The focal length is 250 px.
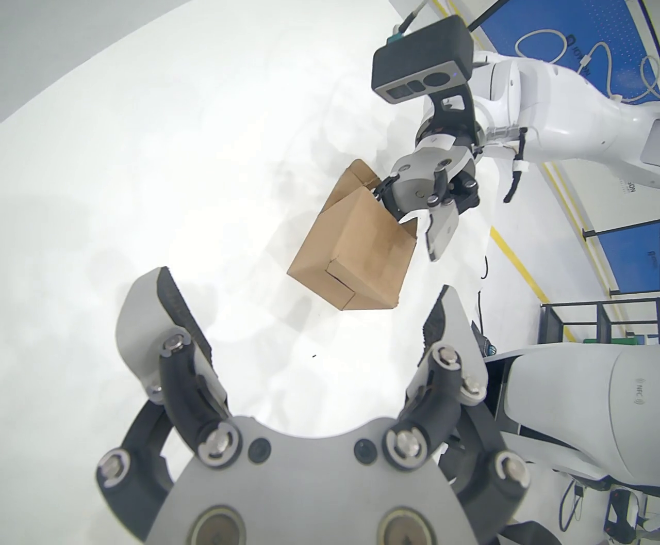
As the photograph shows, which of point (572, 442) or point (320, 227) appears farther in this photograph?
point (572, 442)

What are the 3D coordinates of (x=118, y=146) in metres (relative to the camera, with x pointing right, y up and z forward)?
(-0.157, 0.104, 0.187)

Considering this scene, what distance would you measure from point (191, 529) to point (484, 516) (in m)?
0.062

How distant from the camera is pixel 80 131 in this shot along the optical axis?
0.173 m

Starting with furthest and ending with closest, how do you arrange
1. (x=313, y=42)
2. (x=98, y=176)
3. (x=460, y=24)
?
(x=313, y=42), (x=98, y=176), (x=460, y=24)

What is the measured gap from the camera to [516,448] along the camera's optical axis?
0.479 meters

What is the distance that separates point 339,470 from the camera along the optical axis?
52mm

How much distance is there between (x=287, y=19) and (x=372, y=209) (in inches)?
11.81

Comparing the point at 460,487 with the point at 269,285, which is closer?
the point at 460,487

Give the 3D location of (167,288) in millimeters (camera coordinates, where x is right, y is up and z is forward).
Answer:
(-59, -5, 97)

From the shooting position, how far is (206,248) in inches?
8.37

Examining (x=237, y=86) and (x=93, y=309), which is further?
(x=237, y=86)

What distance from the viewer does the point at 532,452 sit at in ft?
1.457

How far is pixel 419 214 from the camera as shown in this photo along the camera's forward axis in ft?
1.296

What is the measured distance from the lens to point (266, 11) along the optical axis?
0.285 m

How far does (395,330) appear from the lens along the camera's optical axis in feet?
1.077

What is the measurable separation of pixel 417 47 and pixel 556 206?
3.490 metres

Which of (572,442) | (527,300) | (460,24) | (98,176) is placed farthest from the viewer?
(527,300)

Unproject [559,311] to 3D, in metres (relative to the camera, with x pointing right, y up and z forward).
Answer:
(2.129, -0.308, 2.042)

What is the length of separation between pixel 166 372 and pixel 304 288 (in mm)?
191

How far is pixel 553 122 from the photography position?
0.225m

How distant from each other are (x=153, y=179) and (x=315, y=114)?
0.689 feet

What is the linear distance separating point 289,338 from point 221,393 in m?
0.162
